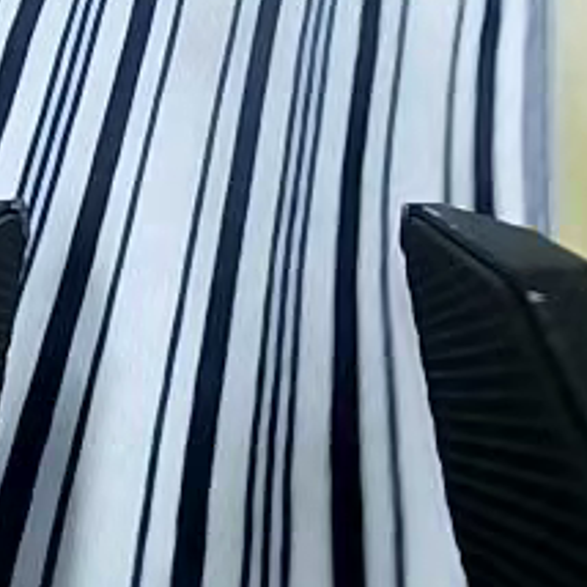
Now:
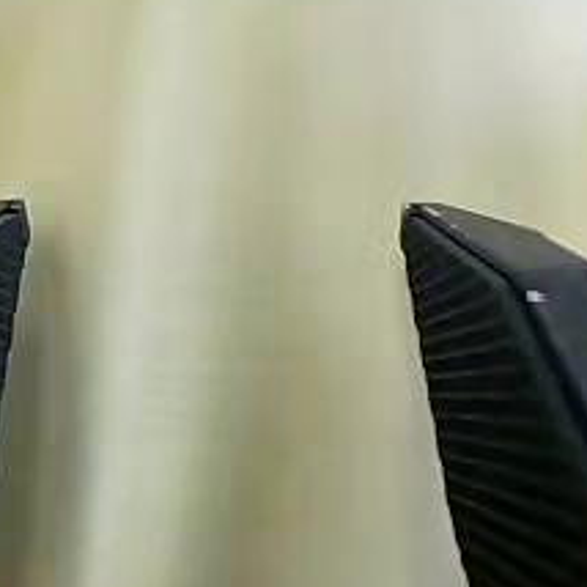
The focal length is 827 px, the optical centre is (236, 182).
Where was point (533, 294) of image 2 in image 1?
on the gripper
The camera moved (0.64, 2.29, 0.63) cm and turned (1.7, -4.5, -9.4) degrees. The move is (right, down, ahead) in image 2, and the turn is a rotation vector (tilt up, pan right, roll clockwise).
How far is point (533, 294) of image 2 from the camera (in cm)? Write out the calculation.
In image 1: it moves with the camera, so can't triangulate
Depth by eye ≈ 6.8 cm
